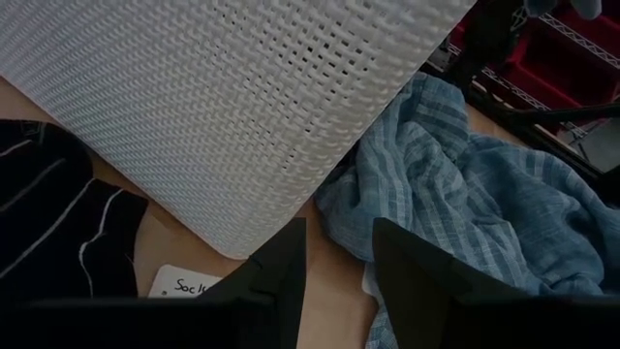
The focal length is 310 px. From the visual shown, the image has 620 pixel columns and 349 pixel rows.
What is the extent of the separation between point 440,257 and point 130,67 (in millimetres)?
147

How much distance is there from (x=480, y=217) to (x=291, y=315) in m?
0.29

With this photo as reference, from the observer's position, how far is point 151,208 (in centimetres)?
20.9

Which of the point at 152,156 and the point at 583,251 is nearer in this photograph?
the point at 152,156

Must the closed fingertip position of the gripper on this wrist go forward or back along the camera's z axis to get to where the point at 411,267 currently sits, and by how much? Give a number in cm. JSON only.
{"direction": "back", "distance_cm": 3.5}

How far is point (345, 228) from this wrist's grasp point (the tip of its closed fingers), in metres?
0.13

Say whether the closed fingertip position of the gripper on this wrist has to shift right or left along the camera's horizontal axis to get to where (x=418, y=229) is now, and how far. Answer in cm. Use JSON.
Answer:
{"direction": "right", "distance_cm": 7.2}

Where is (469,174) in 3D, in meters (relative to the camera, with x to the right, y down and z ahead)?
(0.171, -0.005, 0.340)

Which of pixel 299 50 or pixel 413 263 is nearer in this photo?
pixel 413 263

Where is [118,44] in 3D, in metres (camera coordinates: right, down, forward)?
(-0.084, -0.058, 0.135)

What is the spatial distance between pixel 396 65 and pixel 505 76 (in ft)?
7.13

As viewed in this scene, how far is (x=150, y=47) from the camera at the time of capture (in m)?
0.13

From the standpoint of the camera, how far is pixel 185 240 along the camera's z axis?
0.21 m

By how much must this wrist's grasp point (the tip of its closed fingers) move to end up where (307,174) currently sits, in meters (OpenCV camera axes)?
(-0.012, -0.021, 0.025)

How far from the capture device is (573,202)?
0.988 feet

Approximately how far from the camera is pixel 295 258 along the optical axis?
0.252ft

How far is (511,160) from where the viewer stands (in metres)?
0.33

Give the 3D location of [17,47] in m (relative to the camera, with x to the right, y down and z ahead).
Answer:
(-0.169, -0.075, 0.179)

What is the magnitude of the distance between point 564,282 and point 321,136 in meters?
0.27

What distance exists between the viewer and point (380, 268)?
97 mm

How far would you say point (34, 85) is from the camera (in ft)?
0.64

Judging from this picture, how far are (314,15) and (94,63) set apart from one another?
12.4cm

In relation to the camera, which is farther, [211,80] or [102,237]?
[102,237]

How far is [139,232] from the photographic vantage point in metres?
0.20

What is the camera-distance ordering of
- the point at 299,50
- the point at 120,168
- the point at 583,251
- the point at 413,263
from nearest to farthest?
the point at 413,263 → the point at 299,50 → the point at 120,168 → the point at 583,251

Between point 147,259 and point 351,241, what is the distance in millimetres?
137

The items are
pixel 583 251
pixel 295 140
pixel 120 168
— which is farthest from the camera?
pixel 583 251
